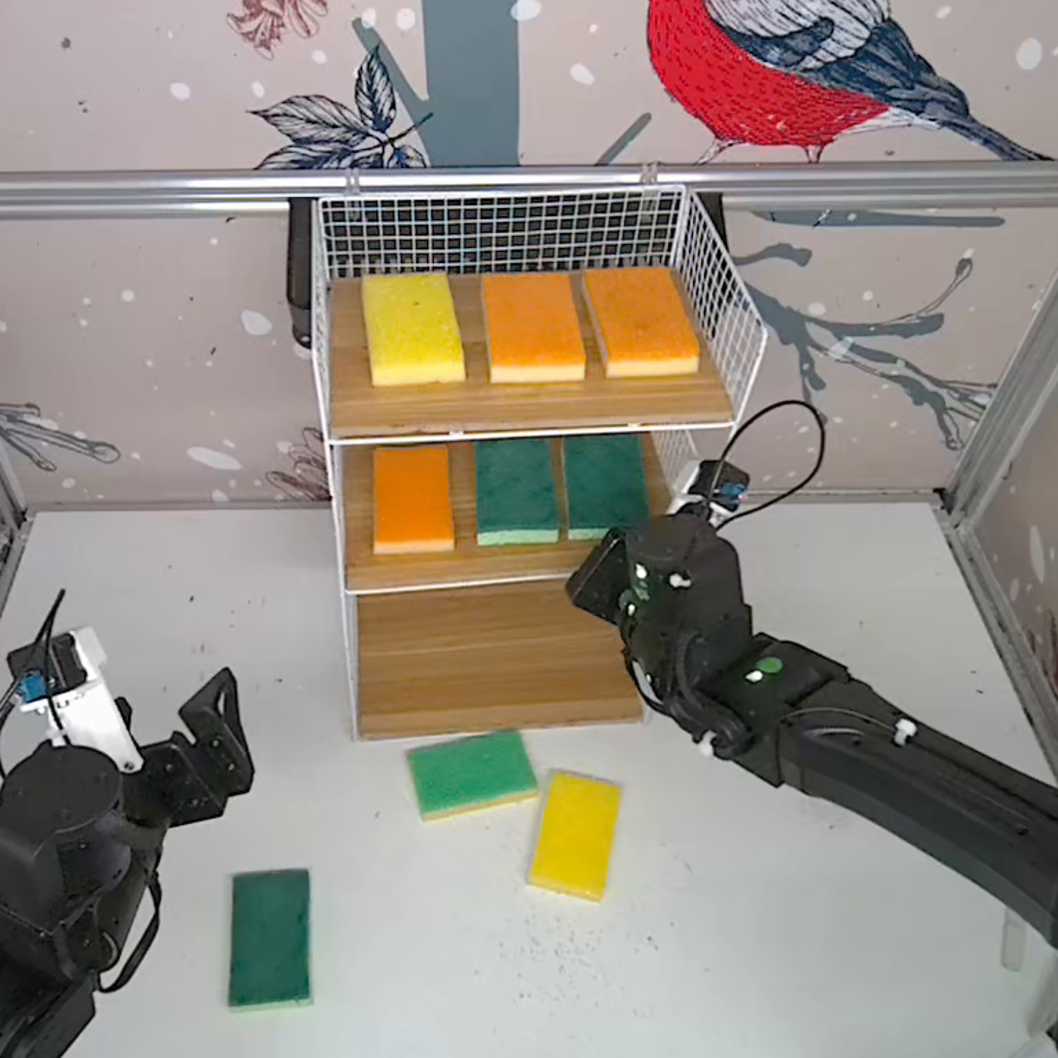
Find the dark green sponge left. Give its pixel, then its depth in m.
(269, 915), 0.887 m
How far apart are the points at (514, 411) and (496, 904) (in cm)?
45.8
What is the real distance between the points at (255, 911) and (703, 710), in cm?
47.1
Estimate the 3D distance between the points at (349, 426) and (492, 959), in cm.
48.4
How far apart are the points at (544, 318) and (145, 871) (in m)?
0.486
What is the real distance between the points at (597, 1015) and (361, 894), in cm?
23.0
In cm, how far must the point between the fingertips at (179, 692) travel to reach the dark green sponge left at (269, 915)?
29.3
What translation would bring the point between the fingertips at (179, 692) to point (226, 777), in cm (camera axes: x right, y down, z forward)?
4.7, 4.6, -6.8
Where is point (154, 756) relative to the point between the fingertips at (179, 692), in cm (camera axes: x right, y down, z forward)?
1.2, 2.7, -10.4
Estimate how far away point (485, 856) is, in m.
0.952
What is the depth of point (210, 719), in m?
0.606
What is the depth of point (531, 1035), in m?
0.839
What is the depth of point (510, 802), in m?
0.970
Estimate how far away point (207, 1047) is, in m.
0.863
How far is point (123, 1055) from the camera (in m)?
0.862
